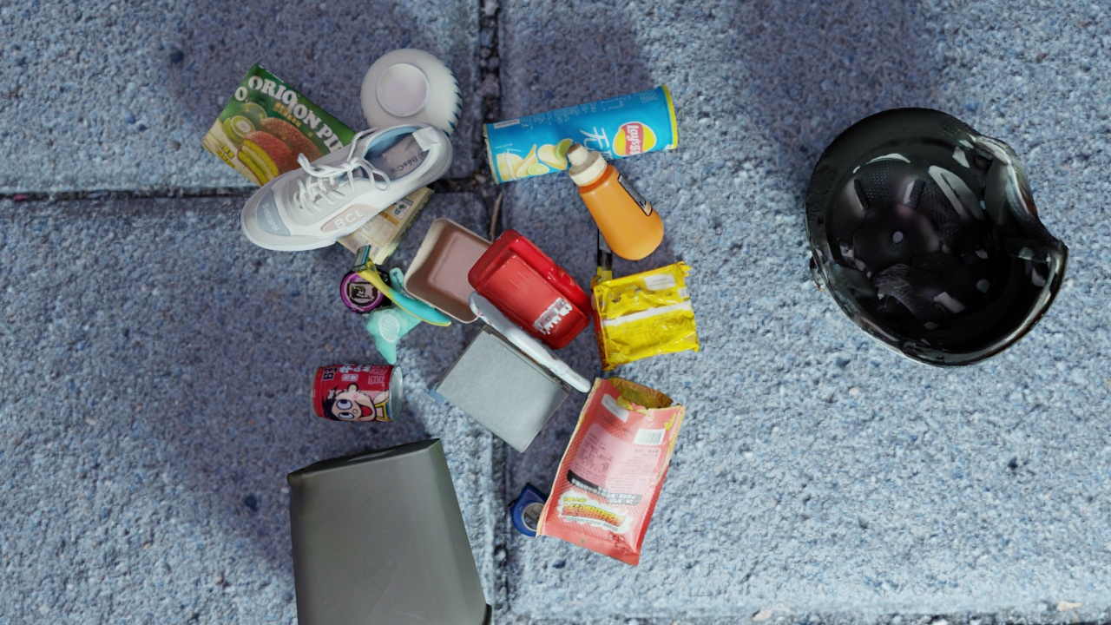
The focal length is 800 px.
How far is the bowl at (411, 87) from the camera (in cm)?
90.3
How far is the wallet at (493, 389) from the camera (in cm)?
93.5
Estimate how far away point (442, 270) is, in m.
0.847
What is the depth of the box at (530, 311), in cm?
84.4
